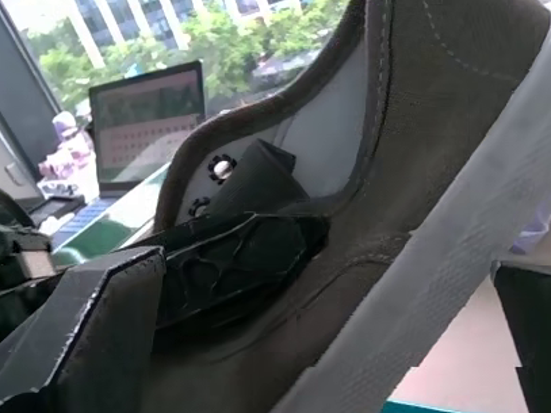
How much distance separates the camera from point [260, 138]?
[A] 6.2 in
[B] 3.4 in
A

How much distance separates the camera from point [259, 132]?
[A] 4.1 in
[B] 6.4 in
B

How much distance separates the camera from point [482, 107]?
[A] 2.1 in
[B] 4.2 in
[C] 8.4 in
B

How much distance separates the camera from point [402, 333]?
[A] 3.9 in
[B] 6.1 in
A

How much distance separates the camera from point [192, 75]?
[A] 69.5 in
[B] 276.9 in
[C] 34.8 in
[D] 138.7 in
C

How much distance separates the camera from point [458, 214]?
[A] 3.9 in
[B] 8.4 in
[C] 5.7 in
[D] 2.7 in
A

